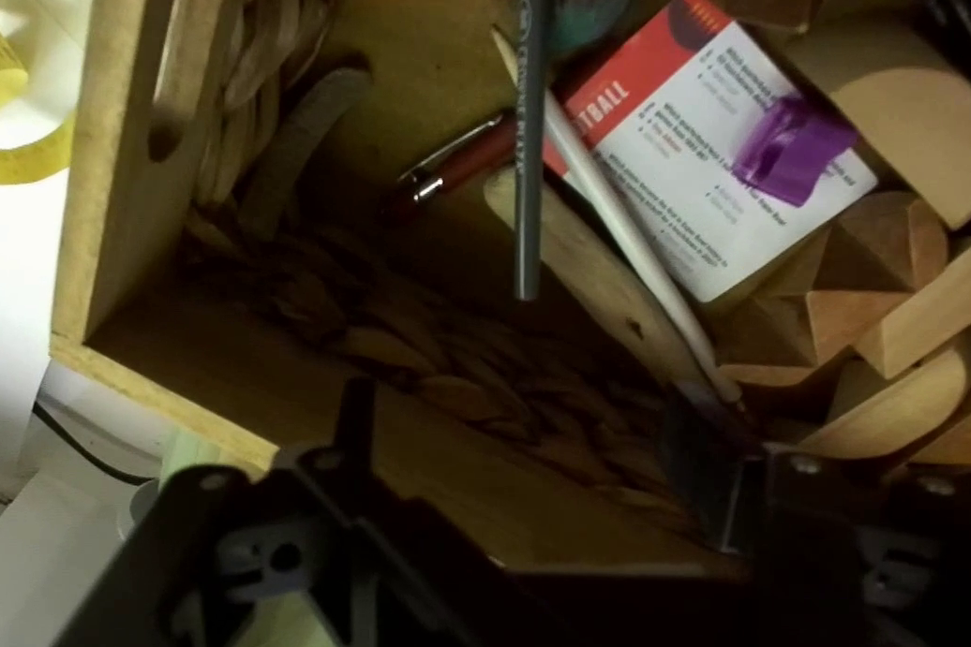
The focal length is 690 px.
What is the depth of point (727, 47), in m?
0.20
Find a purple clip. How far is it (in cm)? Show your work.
Position in the image: (799, 141)
Endpoints: (755, 127), (822, 171)
Apparent size = √((822 - 755)² + (171 - 127)²) = 80 px
True size ≈ 2.2 cm
Distance = focal length · true size / apparent size = 690 · 2.2 / 80 = 19.0 cm
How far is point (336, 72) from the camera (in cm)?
22.3
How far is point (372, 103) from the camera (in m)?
0.23
